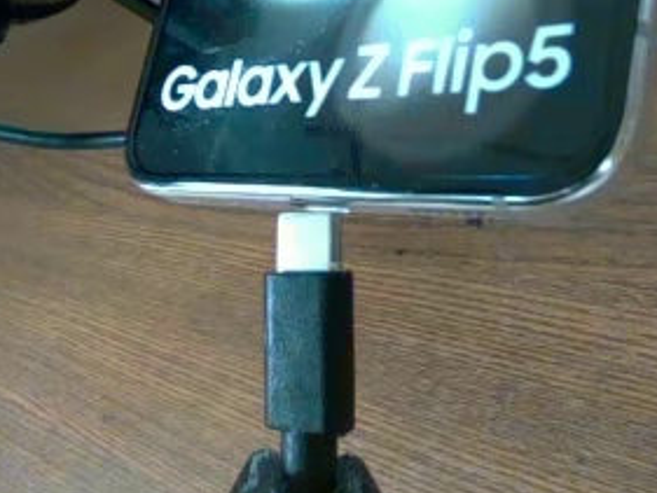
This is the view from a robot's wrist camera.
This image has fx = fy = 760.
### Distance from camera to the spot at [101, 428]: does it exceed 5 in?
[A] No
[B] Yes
B

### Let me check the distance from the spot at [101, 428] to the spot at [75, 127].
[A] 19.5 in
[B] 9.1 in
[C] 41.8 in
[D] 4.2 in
B

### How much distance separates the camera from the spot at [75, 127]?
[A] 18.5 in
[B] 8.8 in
A

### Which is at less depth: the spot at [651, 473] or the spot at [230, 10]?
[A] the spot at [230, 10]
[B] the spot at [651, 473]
A

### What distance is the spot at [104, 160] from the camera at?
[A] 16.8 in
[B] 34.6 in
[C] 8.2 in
A

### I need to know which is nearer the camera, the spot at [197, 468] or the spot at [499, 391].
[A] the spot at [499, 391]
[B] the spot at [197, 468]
A

